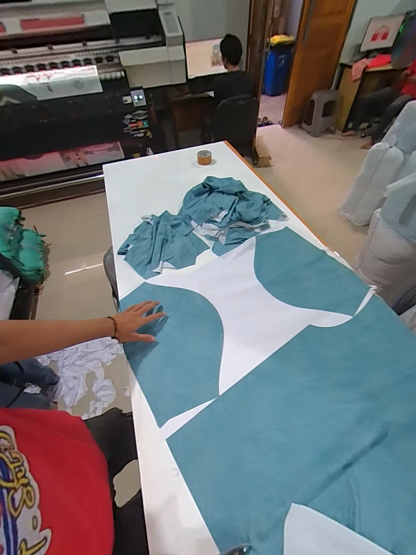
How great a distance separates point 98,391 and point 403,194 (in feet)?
5.986

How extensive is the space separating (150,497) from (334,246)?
87.71 inches

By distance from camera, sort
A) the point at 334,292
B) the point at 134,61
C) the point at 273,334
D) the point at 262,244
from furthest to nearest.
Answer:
the point at 134,61 > the point at 262,244 > the point at 334,292 > the point at 273,334

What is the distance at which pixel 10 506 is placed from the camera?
250mm

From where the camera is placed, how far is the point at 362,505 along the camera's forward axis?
0.439 metres

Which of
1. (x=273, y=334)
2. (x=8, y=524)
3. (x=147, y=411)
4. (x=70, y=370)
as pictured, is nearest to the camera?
(x=8, y=524)

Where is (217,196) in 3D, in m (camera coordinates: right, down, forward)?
(0.038, -0.337, 0.942)

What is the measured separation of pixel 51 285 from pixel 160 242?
1.609 m

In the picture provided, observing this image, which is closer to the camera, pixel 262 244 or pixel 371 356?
pixel 371 356

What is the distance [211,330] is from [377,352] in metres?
0.449

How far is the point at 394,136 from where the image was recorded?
159.4 cm

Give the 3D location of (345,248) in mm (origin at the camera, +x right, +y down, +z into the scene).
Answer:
(1241, -257, 2047)

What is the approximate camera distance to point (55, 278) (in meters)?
1.968

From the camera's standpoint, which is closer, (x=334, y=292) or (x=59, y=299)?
(x=334, y=292)

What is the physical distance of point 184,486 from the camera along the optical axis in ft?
1.532

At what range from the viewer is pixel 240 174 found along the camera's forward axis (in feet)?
4.296

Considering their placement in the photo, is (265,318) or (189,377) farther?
(265,318)

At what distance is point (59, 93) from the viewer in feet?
6.650

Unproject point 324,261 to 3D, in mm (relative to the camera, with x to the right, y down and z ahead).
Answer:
(419, -57, 817)

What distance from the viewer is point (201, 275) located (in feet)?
2.666

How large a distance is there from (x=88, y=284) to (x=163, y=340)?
5.508ft

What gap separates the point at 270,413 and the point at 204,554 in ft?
0.883

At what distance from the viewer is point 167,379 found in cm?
60.1
